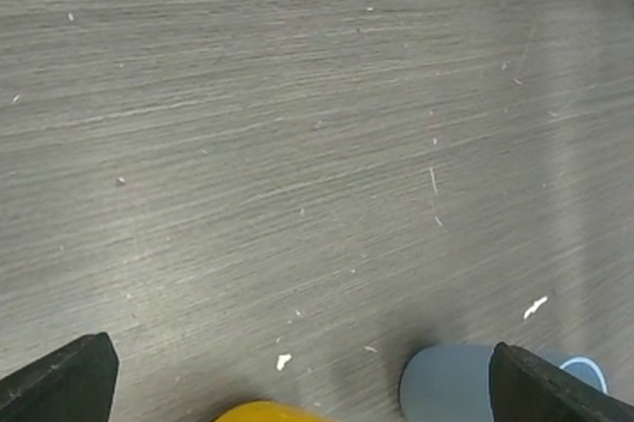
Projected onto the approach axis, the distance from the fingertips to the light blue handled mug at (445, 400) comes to 11 centimeters.
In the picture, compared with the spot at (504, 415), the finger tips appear higher.
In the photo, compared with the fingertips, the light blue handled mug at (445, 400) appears lower.
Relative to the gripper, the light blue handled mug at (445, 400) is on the right.
